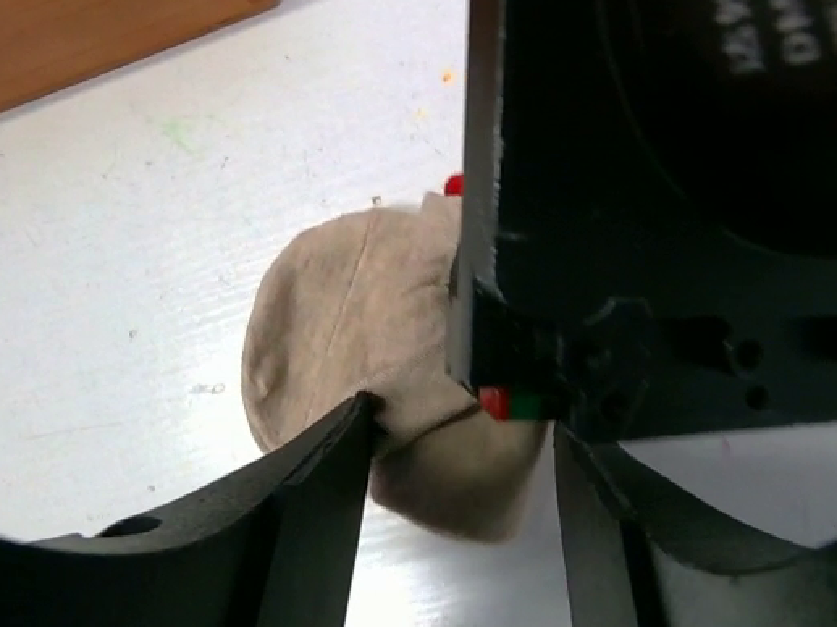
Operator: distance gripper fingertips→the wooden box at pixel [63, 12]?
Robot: 164 mm.
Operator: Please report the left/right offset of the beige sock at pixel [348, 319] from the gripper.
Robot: Around 32 mm left.
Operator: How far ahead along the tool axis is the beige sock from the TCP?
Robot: About 31 mm along the axis.
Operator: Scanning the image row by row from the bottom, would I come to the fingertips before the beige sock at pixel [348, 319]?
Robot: Yes.
